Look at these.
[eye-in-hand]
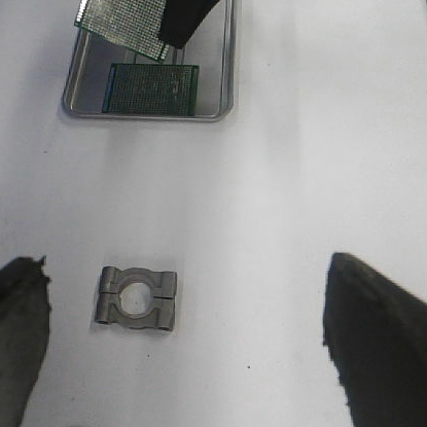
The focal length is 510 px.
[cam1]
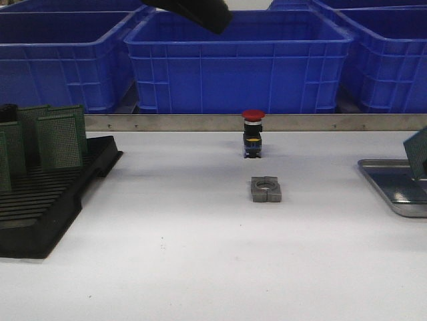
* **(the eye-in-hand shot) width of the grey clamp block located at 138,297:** 0.050 m
